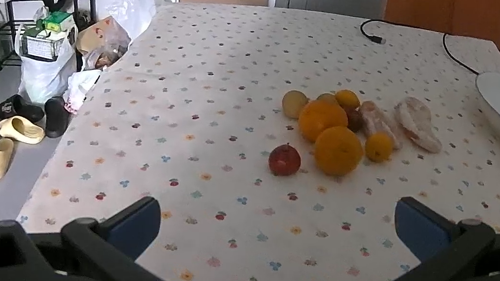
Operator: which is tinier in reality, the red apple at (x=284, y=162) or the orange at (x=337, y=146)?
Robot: red apple
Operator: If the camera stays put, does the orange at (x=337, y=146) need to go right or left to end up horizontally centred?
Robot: left
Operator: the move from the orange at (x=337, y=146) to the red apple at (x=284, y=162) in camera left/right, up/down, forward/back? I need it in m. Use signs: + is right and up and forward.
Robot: [-0.041, -0.012, -0.001]
